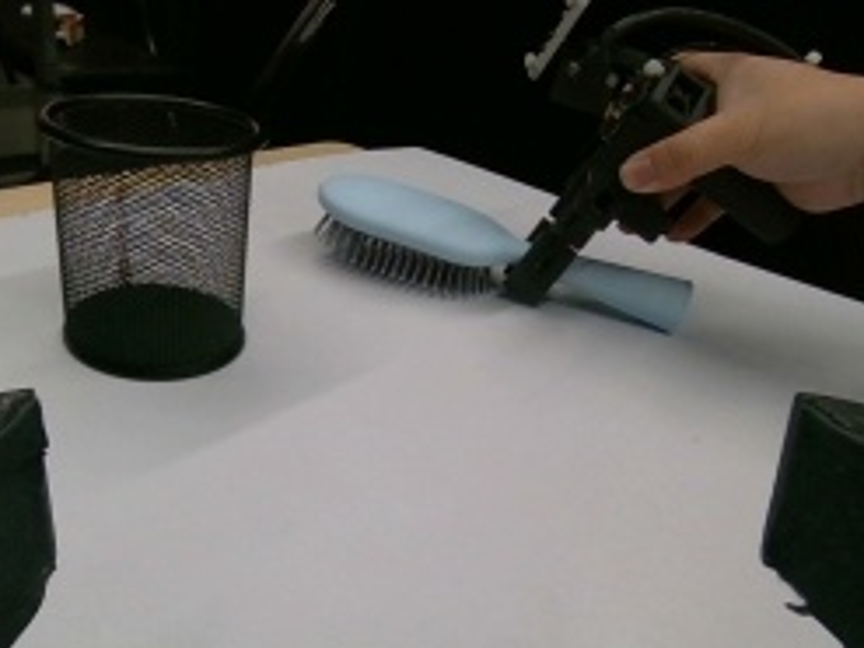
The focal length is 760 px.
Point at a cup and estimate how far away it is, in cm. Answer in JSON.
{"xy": [145, 152], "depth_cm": 26.8}
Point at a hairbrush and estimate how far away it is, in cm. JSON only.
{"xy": [393, 229], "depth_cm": 43.8}
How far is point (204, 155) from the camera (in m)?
0.278
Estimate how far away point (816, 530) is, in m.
0.086
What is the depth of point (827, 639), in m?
0.257
